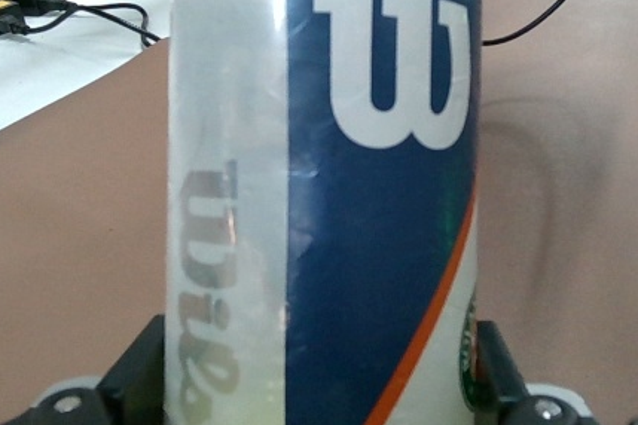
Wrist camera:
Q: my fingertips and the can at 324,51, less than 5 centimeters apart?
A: no
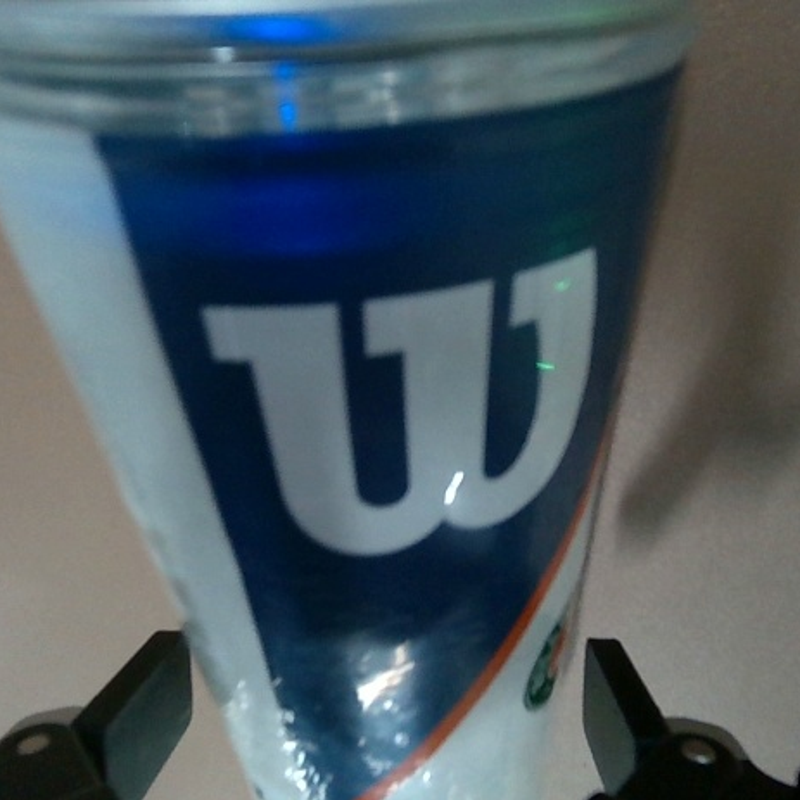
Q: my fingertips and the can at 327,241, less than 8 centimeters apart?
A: no
